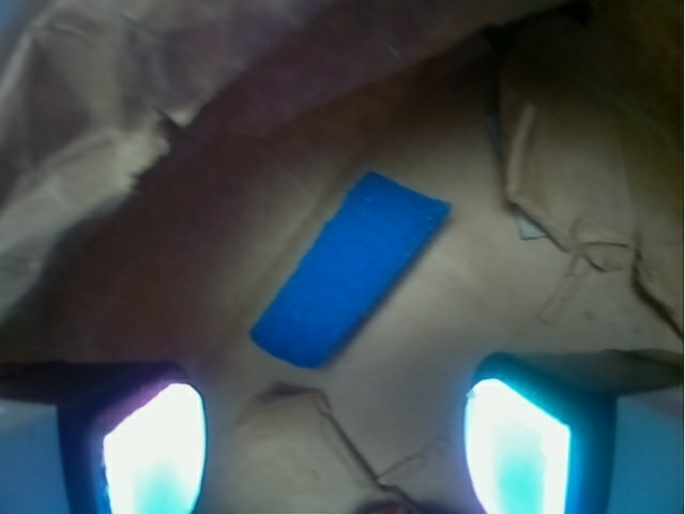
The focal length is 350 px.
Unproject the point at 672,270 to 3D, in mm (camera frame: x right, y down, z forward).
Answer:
(114, 3, 105)

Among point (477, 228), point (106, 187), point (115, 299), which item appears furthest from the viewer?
point (477, 228)

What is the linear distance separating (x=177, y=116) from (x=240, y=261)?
69mm

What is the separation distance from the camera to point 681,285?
0.339 ft

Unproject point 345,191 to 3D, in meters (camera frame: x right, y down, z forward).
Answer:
(0.007, -0.026, 0.131)

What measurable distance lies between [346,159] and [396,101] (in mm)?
28

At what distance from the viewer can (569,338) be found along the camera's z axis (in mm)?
112

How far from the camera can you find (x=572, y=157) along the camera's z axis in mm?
115

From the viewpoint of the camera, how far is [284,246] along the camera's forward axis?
13.1cm

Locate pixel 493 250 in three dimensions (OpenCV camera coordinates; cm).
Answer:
(5.8, -0.4, 12.0)

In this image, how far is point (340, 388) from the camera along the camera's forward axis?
0.127 meters

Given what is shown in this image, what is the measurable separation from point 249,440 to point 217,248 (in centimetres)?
7.3

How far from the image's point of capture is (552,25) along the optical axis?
10.5 centimetres

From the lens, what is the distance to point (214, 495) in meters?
0.130

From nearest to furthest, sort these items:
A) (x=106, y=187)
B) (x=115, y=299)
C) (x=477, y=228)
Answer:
(x=106, y=187), (x=115, y=299), (x=477, y=228)

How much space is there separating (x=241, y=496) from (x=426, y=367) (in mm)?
85

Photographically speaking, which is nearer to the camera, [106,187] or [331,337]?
[106,187]

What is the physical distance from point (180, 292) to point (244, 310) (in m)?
0.025

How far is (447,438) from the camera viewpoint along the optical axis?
0.117 m

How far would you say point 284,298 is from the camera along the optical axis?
0.379 ft

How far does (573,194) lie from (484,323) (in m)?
0.053

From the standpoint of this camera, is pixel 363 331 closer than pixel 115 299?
No
